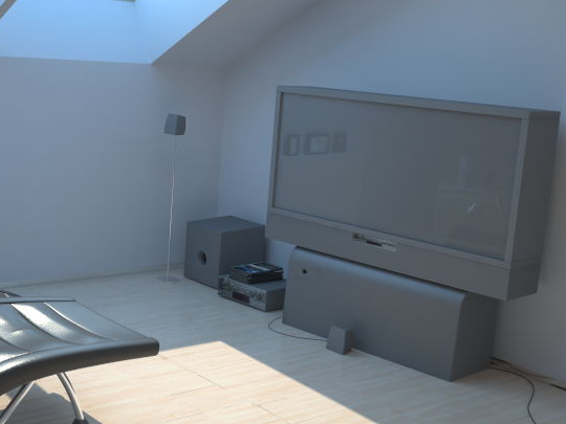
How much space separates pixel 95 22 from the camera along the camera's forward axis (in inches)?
247

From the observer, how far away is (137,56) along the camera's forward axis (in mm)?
6409

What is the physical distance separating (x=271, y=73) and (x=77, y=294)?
2050 mm

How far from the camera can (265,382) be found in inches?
185

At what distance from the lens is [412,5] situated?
5.59 metres

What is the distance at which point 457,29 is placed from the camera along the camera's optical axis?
5363mm

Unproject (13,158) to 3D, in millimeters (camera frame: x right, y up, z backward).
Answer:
(-1734, 344, -5881)

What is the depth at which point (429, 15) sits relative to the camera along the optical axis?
5.50 m

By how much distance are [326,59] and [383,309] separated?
5.99 feet

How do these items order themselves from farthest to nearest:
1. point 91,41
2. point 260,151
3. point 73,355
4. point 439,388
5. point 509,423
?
point 260,151 → point 91,41 → point 439,388 → point 509,423 → point 73,355

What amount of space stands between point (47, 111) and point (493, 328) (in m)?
3.09

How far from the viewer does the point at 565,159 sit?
4.91 metres

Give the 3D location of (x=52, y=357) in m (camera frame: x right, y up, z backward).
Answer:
(-0.68, -0.43, -2.71)

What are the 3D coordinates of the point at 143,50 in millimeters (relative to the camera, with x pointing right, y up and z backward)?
(-979, 1128, -6458)

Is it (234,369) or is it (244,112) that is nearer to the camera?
(234,369)

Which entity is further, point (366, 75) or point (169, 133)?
point (169, 133)

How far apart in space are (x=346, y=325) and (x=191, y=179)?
2018 mm

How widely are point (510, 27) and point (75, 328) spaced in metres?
3.11

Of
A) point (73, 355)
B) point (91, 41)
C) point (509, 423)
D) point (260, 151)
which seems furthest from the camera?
point (260, 151)

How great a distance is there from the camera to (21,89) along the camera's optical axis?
5.84 meters

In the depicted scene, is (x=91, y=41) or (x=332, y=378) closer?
(x=332, y=378)

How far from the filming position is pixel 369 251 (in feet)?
17.4

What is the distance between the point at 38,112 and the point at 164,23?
1.07 metres
